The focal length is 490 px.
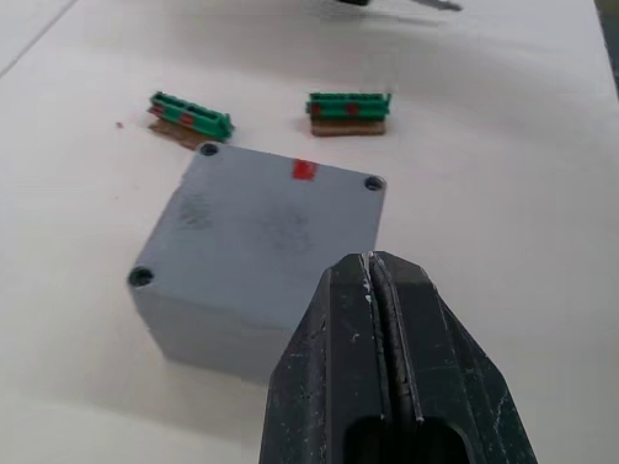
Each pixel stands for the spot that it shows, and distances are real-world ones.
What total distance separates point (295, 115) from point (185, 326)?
0.15 meters

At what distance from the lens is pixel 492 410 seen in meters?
0.06

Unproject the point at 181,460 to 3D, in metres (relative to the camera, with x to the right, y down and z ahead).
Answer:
(-0.041, 0.073, 0.155)

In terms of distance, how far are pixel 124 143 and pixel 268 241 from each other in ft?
0.42

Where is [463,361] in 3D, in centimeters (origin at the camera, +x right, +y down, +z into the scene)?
(2.1, 1.7, 6.5)

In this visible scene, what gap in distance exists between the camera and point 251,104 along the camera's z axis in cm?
26.5

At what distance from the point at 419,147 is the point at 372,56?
0.07 m

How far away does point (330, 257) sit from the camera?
149mm

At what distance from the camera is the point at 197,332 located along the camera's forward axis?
0.15 meters

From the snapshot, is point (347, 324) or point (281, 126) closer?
point (347, 324)

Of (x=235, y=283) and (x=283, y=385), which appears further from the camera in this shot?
(x=235, y=283)

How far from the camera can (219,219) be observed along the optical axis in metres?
0.16

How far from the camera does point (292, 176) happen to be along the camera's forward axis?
169mm

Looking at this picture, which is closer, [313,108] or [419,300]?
[419,300]

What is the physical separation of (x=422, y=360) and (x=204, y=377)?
126 mm

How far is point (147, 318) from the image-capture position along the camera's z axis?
0.15 meters

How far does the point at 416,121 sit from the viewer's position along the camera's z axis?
0.868 ft
